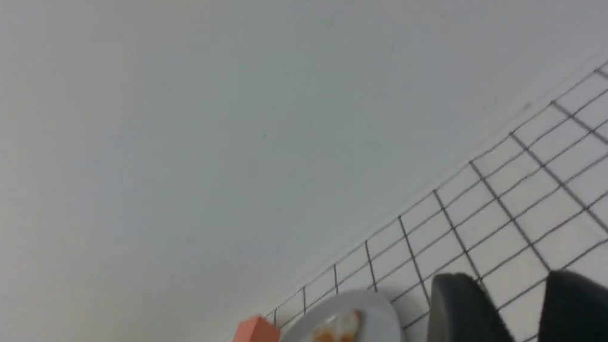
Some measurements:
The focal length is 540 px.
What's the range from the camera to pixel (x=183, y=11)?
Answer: about 51.4 cm
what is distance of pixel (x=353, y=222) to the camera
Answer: about 62.3 cm
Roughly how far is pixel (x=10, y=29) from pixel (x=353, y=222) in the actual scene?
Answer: about 40.3 cm
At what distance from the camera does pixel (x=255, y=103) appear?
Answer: about 55.8 cm
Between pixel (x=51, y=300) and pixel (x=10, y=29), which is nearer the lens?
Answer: pixel (x=10, y=29)
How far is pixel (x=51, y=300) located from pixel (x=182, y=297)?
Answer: about 16.2 cm
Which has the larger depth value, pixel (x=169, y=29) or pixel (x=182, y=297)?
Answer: pixel (x=182, y=297)
